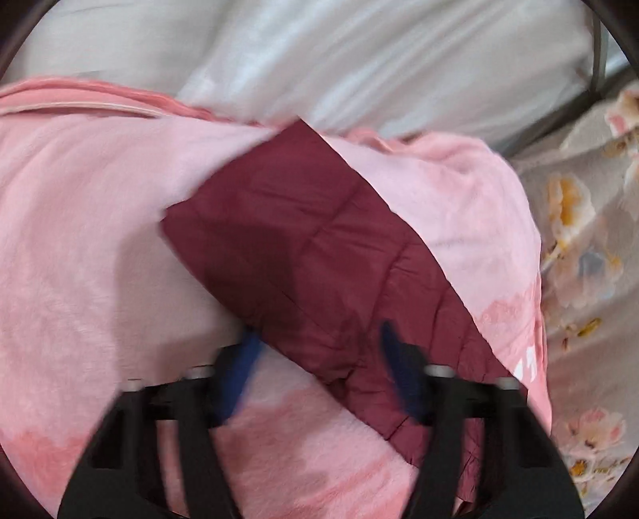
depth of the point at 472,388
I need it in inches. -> 2.5
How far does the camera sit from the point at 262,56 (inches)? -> 6.2
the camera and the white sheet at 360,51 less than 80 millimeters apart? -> no
